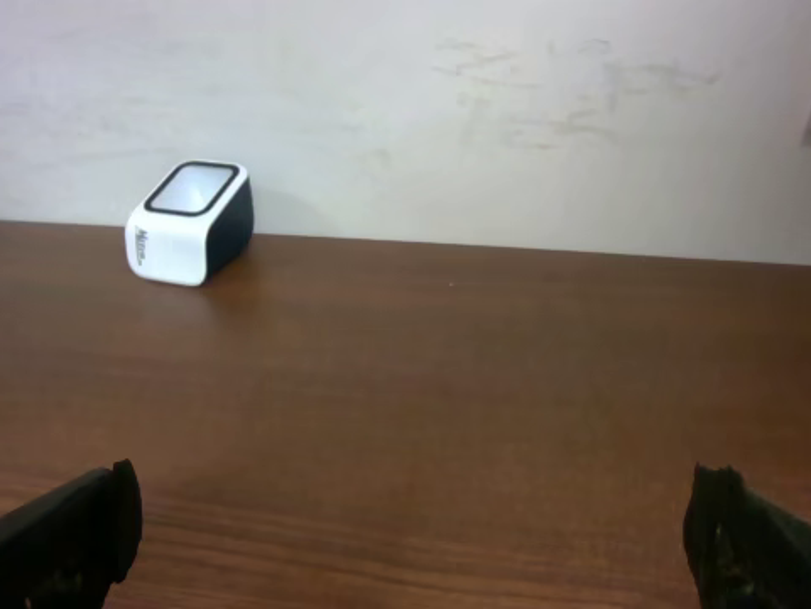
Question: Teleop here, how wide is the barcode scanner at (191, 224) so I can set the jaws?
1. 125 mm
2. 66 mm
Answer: 1.

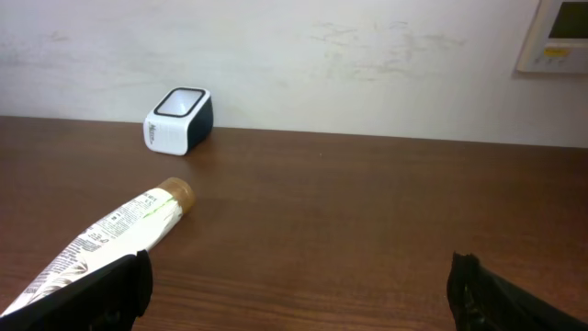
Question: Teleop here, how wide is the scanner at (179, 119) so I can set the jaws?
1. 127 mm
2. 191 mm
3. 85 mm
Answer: 1.

